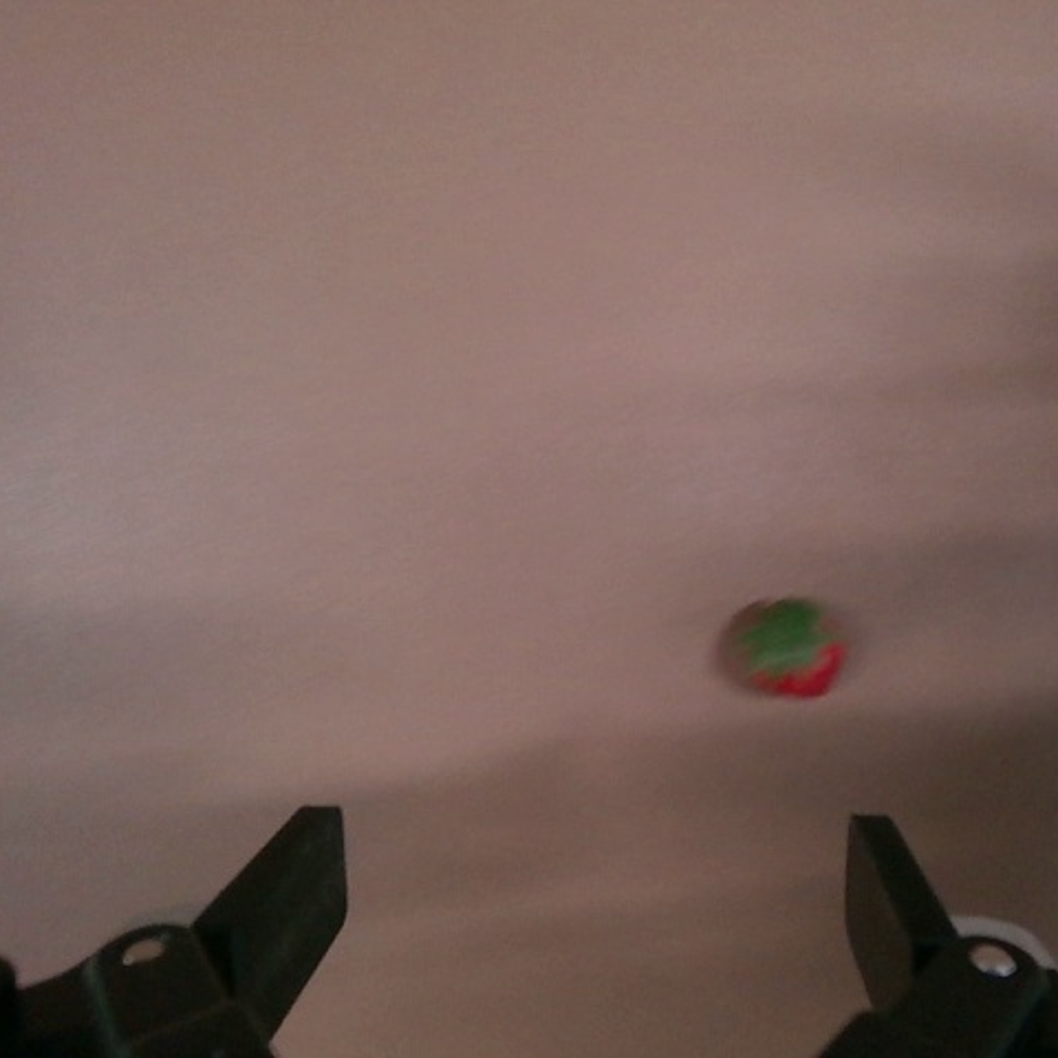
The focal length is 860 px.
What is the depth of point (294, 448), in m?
0.263
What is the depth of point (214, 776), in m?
0.257
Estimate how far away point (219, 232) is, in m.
0.260
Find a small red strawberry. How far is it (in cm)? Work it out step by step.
Pixel: (787, 651)
Edges: (730, 637), (843, 656)
Span in pixels = sqrt((843 - 730)^2 + (656 - 637)^2) = 115 px
True span: about 3.7 cm
Depth = focal length * true span / span in pixels = 860 * 3.7 / 115 = 27.7 cm
